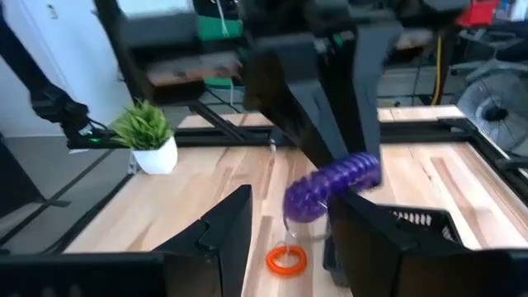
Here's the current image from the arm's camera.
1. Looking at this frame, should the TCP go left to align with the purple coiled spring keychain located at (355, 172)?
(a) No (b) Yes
(a)
